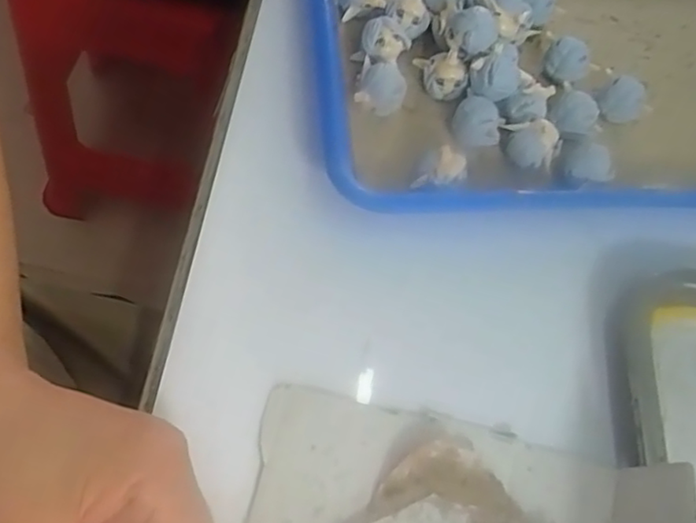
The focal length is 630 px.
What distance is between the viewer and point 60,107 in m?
0.97

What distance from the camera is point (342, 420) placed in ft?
0.93

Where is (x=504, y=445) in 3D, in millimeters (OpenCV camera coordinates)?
(73, 85, 291)

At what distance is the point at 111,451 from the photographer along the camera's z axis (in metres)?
0.20

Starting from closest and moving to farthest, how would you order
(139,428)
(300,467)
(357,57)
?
1. (139,428)
2. (300,467)
3. (357,57)

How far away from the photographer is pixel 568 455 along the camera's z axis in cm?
29.6

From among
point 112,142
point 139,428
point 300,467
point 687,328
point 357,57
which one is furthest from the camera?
point 112,142

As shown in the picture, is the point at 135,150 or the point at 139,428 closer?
the point at 139,428

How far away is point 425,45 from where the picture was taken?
36.8 centimetres

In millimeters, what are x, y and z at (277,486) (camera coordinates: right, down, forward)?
(-30, 96, 267)

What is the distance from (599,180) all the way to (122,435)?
0.886 feet

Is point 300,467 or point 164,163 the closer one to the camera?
point 300,467

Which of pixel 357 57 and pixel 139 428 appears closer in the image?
pixel 139 428

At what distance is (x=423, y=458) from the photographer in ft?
0.91

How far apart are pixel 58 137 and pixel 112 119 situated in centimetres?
10.5

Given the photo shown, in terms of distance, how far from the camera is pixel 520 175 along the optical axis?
1.160 ft

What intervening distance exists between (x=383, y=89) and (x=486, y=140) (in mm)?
65

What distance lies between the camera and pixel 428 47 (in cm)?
36.7

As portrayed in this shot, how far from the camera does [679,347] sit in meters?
0.33

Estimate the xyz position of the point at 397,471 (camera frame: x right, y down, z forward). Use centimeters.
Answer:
(2.2, 9.2, 27.5)

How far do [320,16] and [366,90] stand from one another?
55 mm

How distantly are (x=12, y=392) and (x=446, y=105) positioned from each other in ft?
0.85

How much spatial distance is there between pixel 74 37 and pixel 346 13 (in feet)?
2.14
